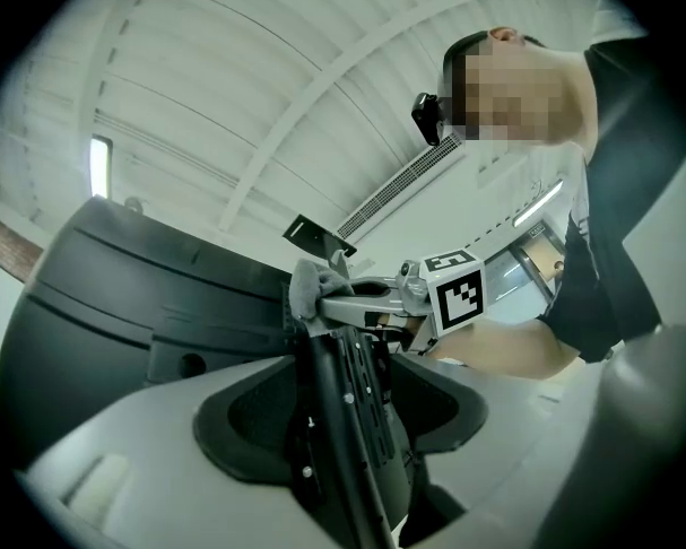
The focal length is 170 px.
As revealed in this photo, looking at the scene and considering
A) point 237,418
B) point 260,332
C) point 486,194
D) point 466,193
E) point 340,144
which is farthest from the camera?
point 486,194

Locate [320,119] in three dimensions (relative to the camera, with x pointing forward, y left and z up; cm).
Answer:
(101.0, 16.8, 116.0)

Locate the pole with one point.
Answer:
[356,442]

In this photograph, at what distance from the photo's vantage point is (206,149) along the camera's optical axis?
94.6cm

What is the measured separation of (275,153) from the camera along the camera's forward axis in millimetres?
1145

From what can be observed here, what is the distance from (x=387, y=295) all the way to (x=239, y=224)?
72.96 inches

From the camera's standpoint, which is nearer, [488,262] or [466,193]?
[466,193]

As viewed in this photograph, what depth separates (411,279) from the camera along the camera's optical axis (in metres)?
0.204

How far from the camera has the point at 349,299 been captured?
19.7 centimetres

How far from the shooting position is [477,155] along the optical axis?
1.389m

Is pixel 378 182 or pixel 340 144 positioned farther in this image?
pixel 378 182

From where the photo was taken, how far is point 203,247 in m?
0.317

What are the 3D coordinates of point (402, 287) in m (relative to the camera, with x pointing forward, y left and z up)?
(0.207, -0.075, -0.016)

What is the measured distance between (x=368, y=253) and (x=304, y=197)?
0.935 meters

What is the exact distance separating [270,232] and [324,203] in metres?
0.666

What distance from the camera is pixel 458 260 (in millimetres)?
170

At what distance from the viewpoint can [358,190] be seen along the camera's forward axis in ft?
5.217

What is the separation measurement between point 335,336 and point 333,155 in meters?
1.495
